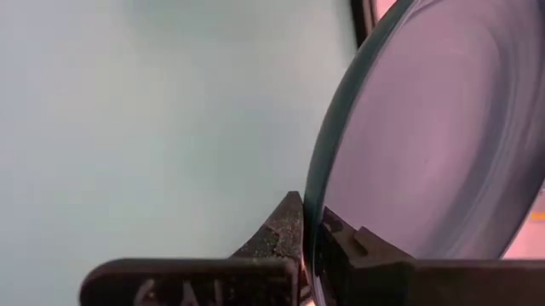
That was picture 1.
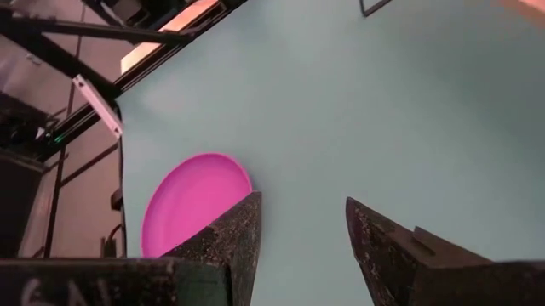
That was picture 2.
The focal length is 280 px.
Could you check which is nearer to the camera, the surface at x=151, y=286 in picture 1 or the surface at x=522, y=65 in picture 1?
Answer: surface at x=151, y=286 in picture 1
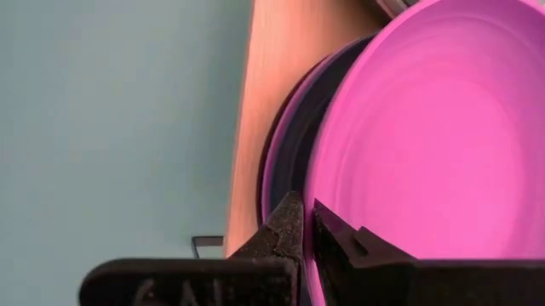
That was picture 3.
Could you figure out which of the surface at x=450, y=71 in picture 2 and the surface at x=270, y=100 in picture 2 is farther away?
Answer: surface at x=270, y=100 in picture 2
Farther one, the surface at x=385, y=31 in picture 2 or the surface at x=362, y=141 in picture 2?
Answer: surface at x=385, y=31 in picture 2
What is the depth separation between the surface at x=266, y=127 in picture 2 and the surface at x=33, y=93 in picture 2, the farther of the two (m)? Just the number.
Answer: 2.794
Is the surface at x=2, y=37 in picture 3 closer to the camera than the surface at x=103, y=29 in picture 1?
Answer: No
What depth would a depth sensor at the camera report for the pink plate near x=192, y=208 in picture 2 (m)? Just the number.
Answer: 0.423
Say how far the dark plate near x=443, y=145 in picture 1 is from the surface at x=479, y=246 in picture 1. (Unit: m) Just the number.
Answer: 0.086
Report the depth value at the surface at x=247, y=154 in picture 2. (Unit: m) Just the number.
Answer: 0.426
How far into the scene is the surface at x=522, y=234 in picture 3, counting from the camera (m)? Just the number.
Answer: 0.168
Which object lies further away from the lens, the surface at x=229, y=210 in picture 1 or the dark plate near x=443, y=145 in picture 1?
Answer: surface at x=229, y=210 in picture 1
